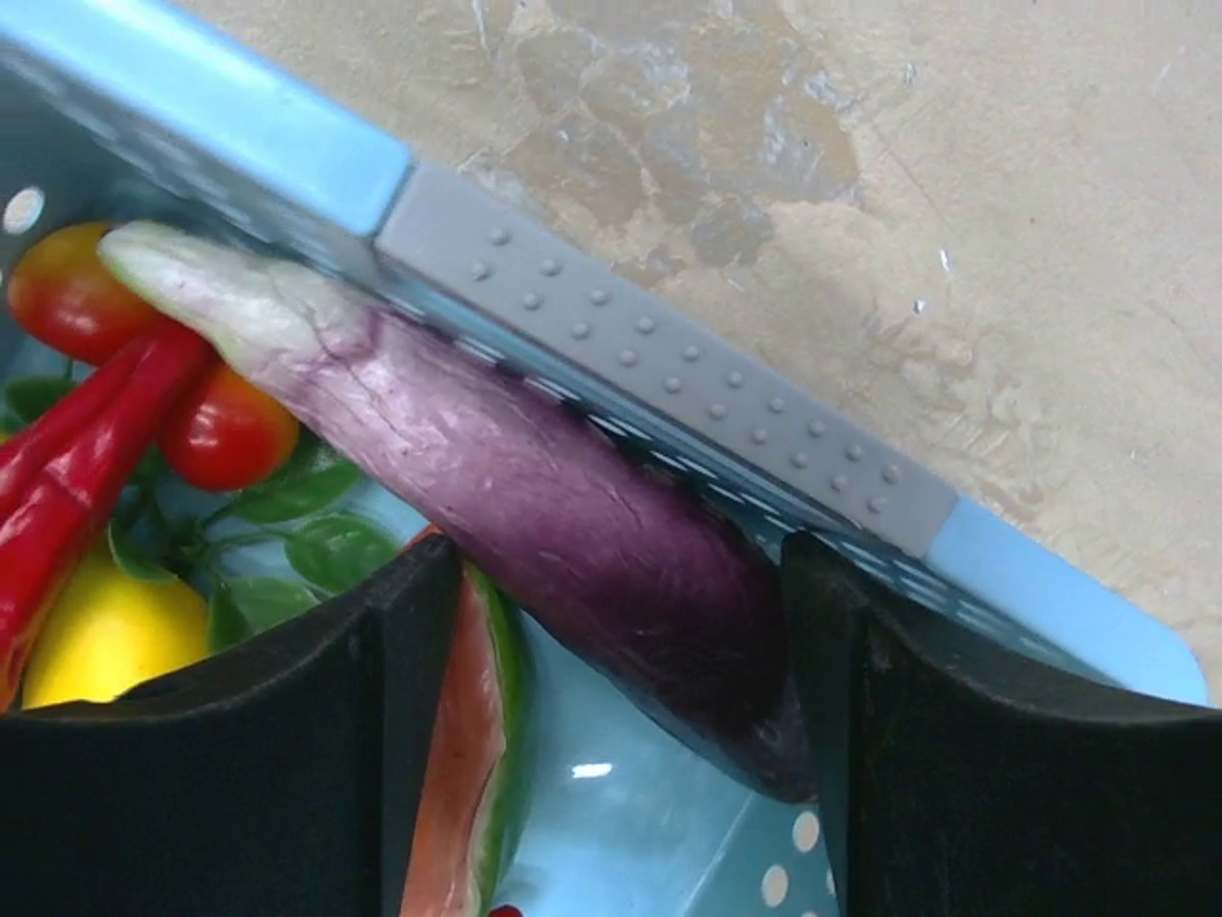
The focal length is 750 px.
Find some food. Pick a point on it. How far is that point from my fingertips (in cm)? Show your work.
Where the fingertips would meet: at (617, 548), depth: about 15.0 cm
Food: at (652, 587), depth: about 13.0 cm
Ahead = object depth - fingertip depth = 13.0 - 15.0 = -2.0 cm
Right of the fingertips: about 0.6 cm
Down from the fingertips: about 0.5 cm
Distance = sqrt(ahead^2 + right^2 + down^2) = sqrt((-2.0)^2 + 0.6^2 + 0.5^2) = 2.1 cm
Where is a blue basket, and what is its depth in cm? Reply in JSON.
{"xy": [138, 113], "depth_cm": 8.4}
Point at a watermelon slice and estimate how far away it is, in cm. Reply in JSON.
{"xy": [478, 774], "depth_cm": 13.5}
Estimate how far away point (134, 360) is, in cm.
11.5
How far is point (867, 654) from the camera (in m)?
0.10
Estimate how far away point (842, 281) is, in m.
0.18
